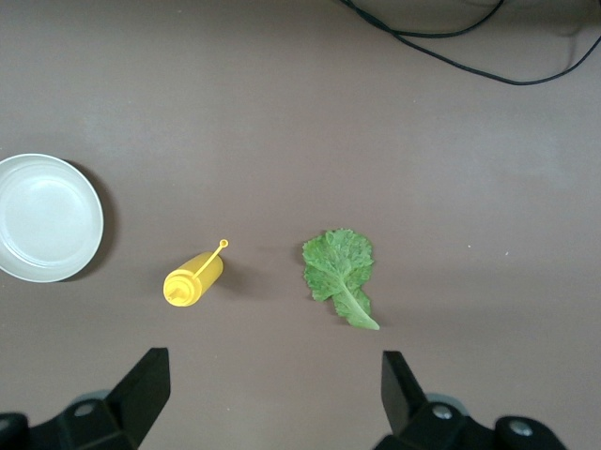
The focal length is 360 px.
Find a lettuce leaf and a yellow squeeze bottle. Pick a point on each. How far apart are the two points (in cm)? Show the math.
Lettuce leaf: pixel (340, 272), depth: about 56.9 cm
Yellow squeeze bottle: pixel (193, 279), depth: about 44.4 cm
Difference in the image plane: about 19.2 cm
Depth difference = 56.9 - 44.4 = 12.5 cm
Total distance = sqrt(difference in the image plane^2 + depth difference^2) = sqrt(19.2^2 + 12.5^2) = 22.9 cm
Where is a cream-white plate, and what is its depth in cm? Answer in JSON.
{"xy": [45, 217], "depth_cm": 57.0}
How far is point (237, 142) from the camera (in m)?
0.57
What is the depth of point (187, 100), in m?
0.56
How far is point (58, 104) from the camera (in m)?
0.56
